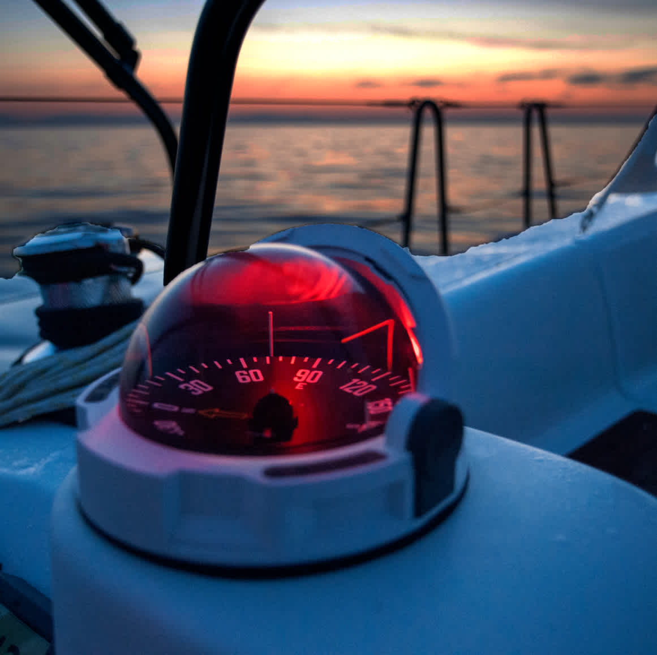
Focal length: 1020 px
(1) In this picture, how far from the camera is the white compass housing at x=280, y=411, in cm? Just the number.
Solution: 47.6
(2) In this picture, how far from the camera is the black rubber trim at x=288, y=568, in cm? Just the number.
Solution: 43.7
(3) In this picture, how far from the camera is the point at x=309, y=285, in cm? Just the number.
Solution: 53.8
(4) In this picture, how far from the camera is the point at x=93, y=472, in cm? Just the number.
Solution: 46.4
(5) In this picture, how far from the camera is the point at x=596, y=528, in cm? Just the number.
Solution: 47.4
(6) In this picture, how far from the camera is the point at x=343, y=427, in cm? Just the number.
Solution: 48.6
